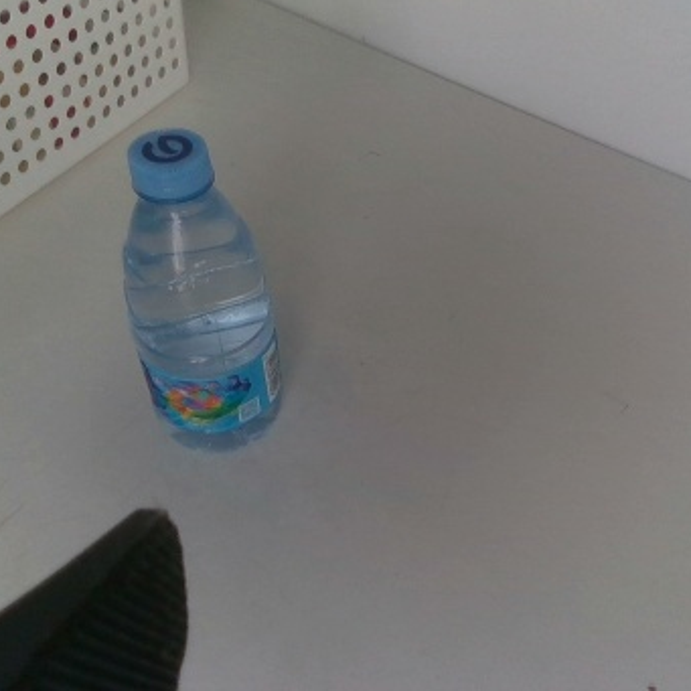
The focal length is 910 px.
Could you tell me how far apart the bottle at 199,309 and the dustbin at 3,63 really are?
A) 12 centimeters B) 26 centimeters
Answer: B
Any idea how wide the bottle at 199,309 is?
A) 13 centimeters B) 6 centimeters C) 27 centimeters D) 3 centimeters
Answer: B
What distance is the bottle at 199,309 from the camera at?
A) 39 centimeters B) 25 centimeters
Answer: A
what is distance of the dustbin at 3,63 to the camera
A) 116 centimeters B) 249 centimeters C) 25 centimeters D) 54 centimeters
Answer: D
